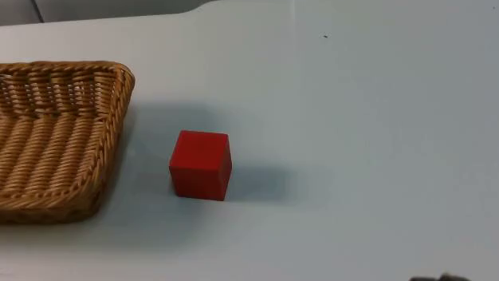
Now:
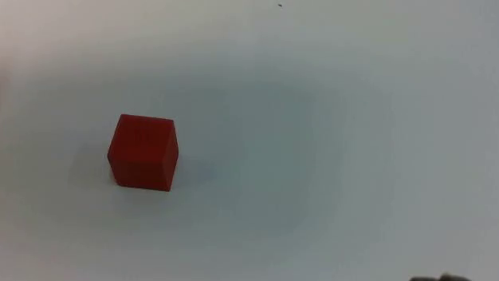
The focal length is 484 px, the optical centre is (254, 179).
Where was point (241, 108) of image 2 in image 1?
[289, 126]
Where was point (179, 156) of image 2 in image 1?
[233, 169]
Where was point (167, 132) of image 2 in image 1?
[222, 144]
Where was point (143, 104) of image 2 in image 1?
[199, 126]
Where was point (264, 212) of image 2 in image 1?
[313, 217]
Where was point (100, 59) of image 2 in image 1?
[161, 89]
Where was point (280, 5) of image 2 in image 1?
[325, 36]
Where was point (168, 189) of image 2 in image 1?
[222, 199]
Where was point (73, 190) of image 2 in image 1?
[137, 200]
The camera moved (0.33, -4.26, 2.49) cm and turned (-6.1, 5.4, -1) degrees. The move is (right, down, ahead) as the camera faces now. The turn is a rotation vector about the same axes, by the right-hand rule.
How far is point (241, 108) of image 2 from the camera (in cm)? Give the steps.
Match in image 1: (289, 126)
Lens distortion: small
Without the rotation = (289, 126) rotated by (6.1, -5.4, 1) degrees = (245, 73)
Parallax in y = 73 - 108 = -35 px
Pixels from centre = 73 - 179 = -106 px
Depth = (focal length · move down - pixels from centre · move ahead) / parallax = (484 · (-4.26) - (-106) · 2.49) / (-35) = (-2061.84 - (-263.94)) / (-35) = -1797.9 / (-35) = 51.4 cm
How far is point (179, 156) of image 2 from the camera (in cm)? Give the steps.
Match in image 1: (233, 169)
Lens distortion: small
Without the rotation = (233, 169) rotated by (6.1, -5.4, 1) degrees = (187, 116)
Parallax in y = 116 - 156 = -40 px
Pixels from centre = 116 - 179 = -63 px
Depth = (focal length · move down - pixels from centre · move ahead) / parallax = (484 · (-4.26) - (-63) · 2.49) / (-40) = (-2061.84 - (-156.87)) / (-40) = -1904.97 / (-40) = 47.6 cm
